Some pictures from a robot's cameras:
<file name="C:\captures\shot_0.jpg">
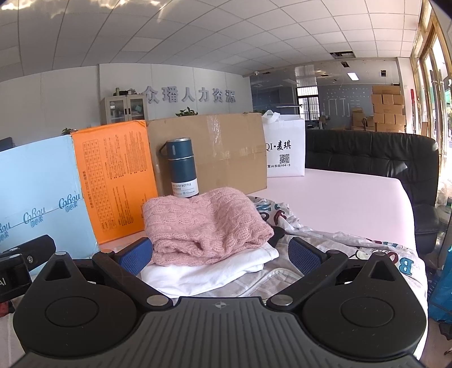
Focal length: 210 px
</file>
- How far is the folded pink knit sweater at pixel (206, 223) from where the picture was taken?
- 372 millimetres.
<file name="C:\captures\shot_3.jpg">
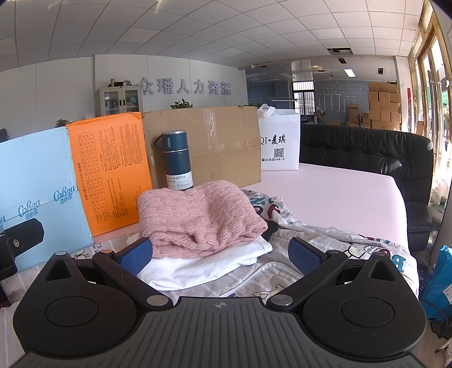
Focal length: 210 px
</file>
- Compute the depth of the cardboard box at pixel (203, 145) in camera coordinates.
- 617 millimetres.
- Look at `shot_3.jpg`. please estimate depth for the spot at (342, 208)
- 488 millimetres.
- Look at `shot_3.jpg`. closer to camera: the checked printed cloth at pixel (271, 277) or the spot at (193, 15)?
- The checked printed cloth at pixel (271, 277).
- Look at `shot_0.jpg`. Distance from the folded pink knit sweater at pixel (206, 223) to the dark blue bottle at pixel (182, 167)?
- 184 millimetres.
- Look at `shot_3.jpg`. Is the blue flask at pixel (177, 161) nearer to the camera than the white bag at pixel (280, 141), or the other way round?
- The blue flask.
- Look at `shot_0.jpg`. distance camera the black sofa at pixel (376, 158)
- 1322 millimetres.
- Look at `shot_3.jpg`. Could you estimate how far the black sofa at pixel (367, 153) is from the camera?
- 1373 millimetres.
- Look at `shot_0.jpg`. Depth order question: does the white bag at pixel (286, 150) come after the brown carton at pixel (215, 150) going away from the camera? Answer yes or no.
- Yes.
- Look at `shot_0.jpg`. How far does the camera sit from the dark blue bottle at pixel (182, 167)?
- 501 millimetres.
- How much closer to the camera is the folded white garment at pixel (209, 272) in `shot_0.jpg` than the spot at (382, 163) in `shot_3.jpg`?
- 968 millimetres.
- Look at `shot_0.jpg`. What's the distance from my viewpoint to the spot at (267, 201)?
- 494 millimetres.
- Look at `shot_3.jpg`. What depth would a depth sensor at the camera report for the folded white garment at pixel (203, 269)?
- 305 millimetres.
